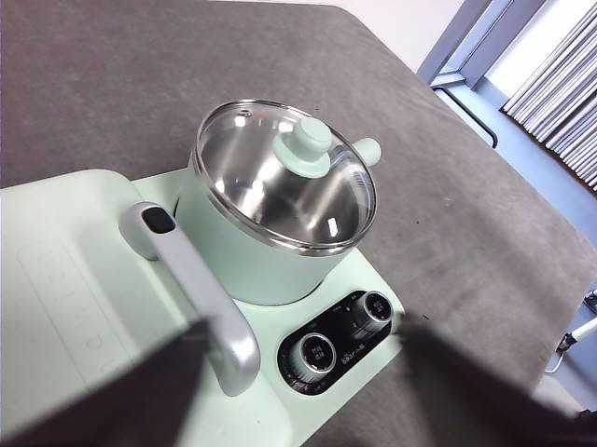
### In pixel coordinates where y counts downward from the top row, which of the knob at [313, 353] or the lid has the larger y value?
The knob

### If the picture loses rows of pixels from its bottom, does the lid outlast the knob?
Yes

